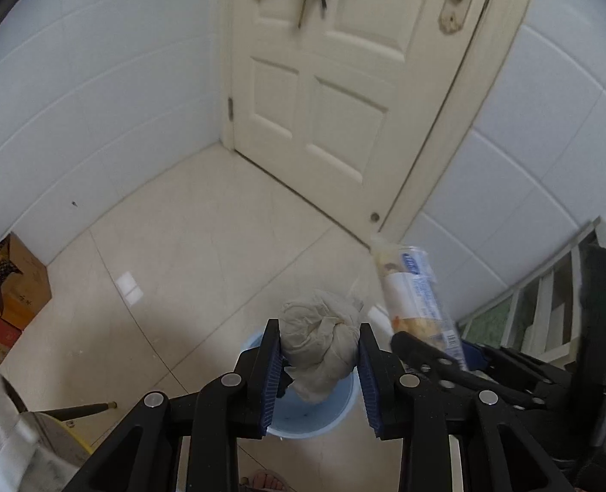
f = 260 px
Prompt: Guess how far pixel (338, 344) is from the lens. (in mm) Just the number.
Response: 100

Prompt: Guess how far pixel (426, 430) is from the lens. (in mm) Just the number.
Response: 49

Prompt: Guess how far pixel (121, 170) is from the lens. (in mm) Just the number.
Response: 583

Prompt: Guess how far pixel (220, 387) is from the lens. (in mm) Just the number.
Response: 68

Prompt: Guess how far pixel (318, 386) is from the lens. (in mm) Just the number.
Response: 103

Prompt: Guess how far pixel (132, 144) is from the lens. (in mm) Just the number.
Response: 552

